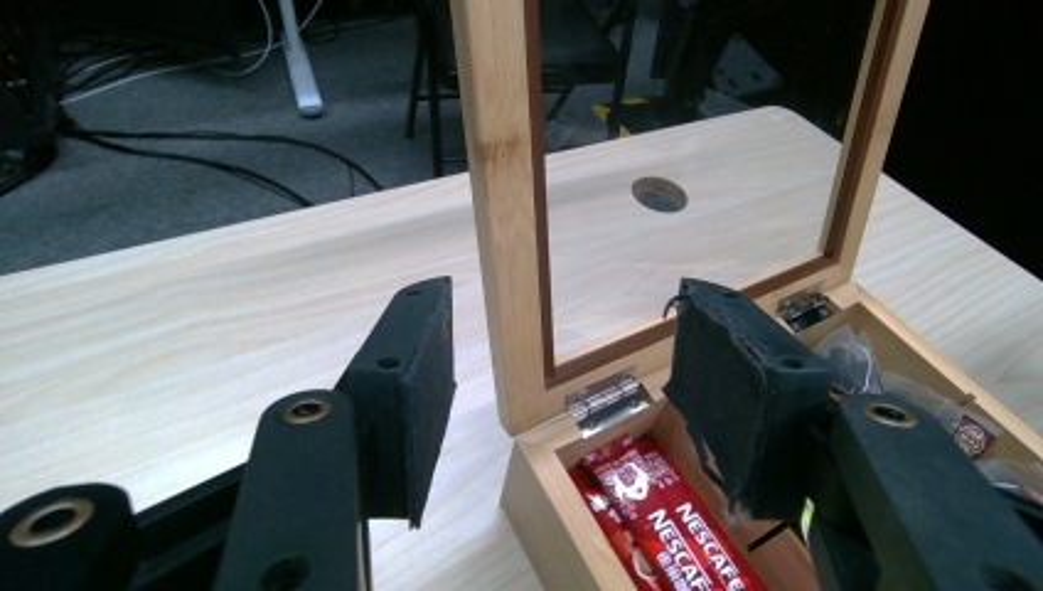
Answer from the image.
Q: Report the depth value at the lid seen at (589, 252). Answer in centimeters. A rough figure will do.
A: 21
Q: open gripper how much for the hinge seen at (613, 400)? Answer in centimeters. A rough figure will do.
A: 2
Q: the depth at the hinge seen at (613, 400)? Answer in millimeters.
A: 241
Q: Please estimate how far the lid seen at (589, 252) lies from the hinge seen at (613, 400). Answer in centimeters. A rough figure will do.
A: 7
